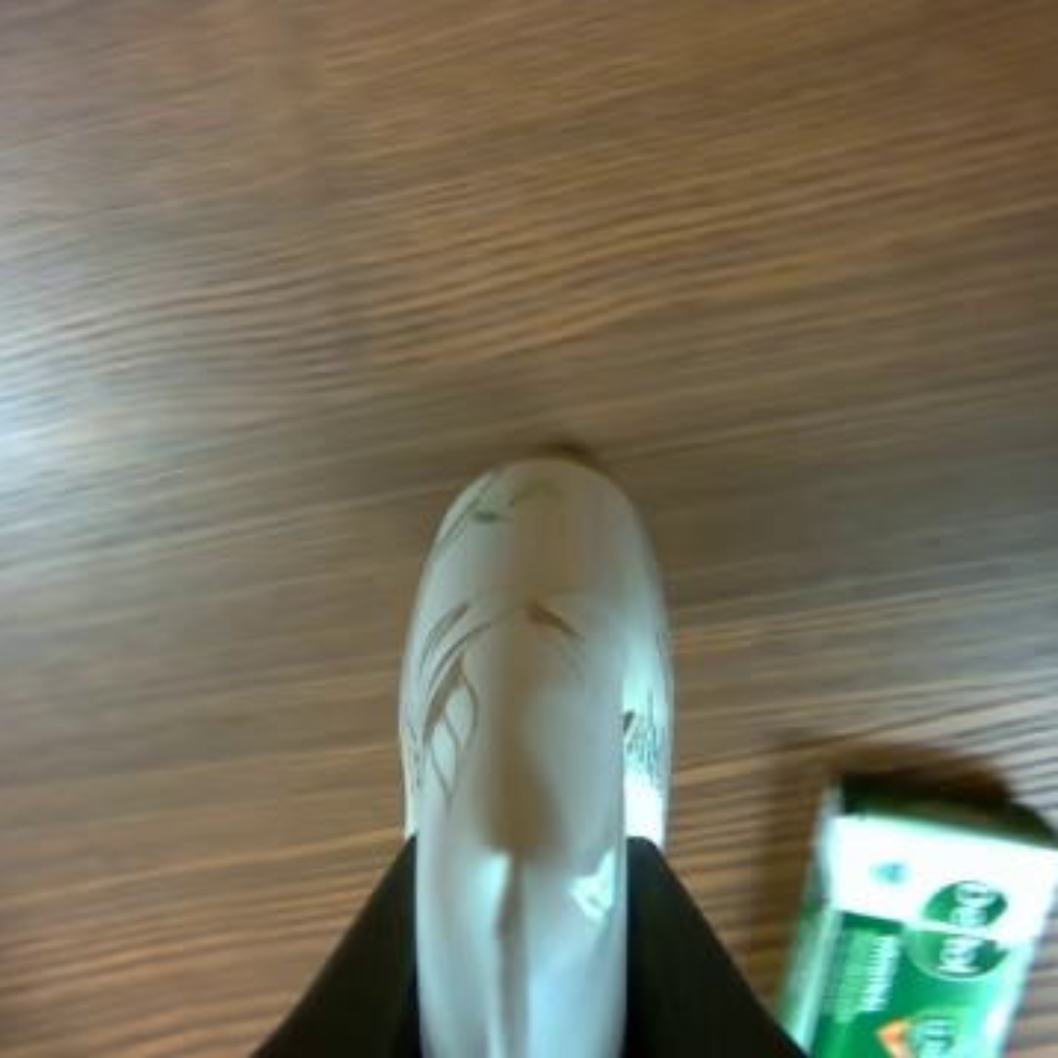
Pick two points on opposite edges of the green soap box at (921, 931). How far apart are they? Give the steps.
True size ≈ 5.6 cm
Endpoints: (806, 906), (1031, 955)
Size in the image = √((1031 − 806)² + (955 − 906)²) = 230 px
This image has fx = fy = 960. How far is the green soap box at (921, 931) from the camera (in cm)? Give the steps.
Distance = focal length × true size / size in the image = 960 × 5.6 / 230 = 23.4 cm
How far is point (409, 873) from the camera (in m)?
0.079
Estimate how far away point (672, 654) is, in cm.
25.4
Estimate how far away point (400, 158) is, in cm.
23.1
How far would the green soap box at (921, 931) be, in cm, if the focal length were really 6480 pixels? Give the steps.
Distance = focal length × true size / size in the image = 6480 × 5.6 / 230 = 157.8 cm
